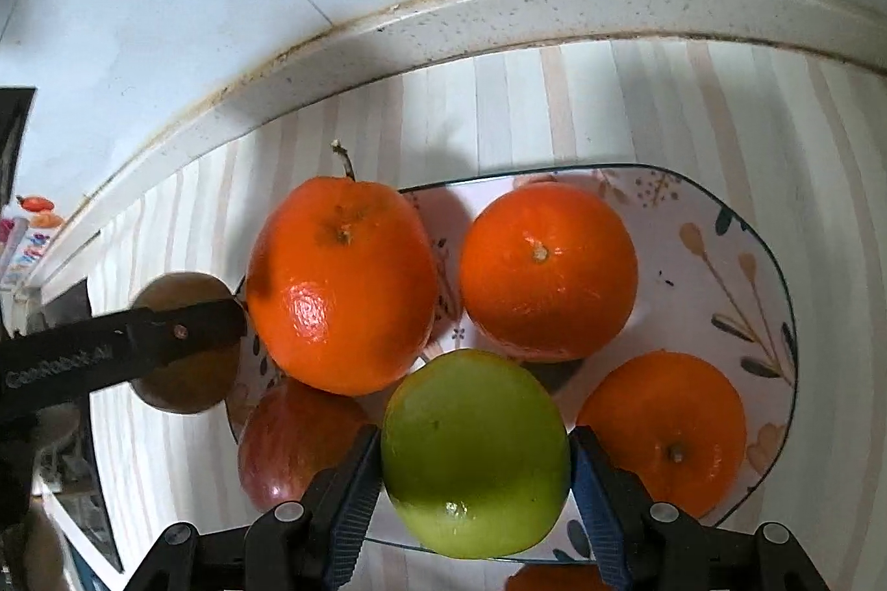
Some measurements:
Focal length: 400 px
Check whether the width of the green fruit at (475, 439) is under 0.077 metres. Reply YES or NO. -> YES.
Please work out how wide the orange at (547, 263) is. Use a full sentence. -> The orange at (547, 263) is approximately 0.060 metres in width.
